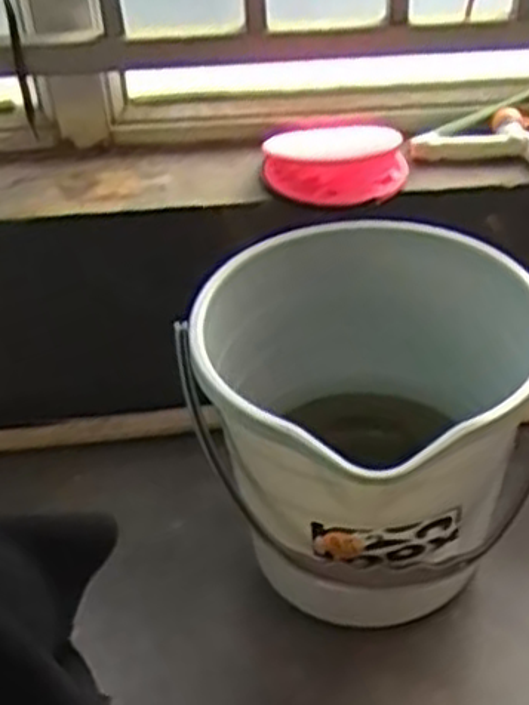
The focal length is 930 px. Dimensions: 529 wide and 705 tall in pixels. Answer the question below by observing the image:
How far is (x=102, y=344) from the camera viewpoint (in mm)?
1003

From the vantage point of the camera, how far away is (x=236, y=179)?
93.8cm

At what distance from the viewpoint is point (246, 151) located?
3.201 ft

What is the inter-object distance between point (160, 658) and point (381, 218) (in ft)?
1.466

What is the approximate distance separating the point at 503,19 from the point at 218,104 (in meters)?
0.298

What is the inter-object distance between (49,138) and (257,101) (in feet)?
0.710

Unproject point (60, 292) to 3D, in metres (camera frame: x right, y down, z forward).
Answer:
(-0.202, -0.058, 0.950)

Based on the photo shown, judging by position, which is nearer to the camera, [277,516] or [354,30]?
[277,516]

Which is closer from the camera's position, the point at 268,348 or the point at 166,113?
the point at 268,348

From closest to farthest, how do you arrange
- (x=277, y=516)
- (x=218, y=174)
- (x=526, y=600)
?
(x=277, y=516) < (x=526, y=600) < (x=218, y=174)

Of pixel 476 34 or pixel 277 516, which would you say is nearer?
pixel 277 516

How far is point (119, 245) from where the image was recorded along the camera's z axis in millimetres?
926

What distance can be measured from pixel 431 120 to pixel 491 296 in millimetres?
238

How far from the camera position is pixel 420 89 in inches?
38.81

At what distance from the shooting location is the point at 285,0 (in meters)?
0.940

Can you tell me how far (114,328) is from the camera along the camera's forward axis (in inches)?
39.10

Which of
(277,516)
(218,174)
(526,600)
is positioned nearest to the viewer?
(277,516)

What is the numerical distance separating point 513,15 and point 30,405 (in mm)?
638

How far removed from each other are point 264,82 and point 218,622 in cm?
53.4

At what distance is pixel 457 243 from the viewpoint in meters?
0.843

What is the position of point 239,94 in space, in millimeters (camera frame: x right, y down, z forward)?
(-24, -261, 967)

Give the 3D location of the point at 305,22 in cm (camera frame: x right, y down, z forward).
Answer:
(4.1, -31.1, 90.4)

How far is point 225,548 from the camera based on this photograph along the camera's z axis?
0.924 meters
